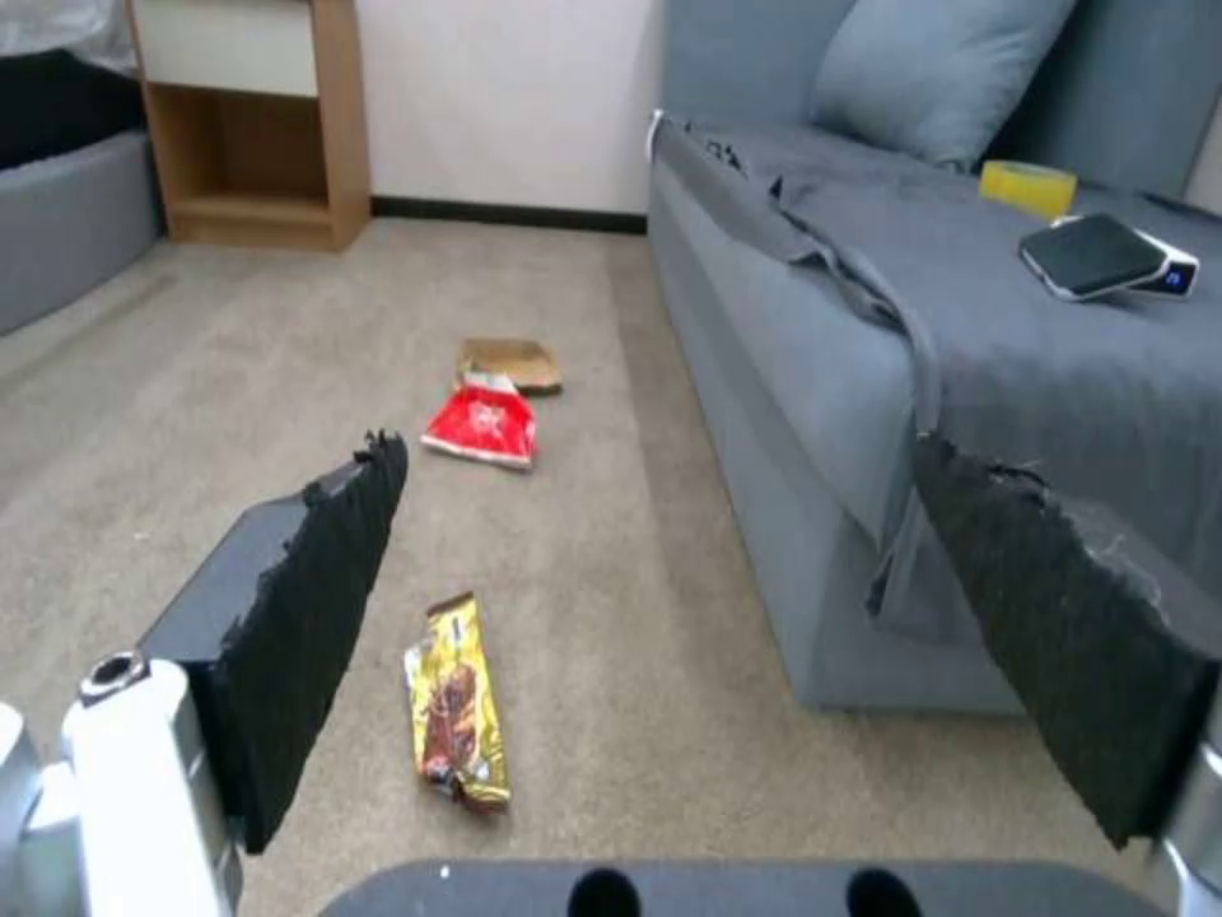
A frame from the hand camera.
> What gripper opening do I need for the yellow-brown wrapper? Use mm.
77
> Need to know how long the yellow-brown wrapper is before moving on. Use mm.
179
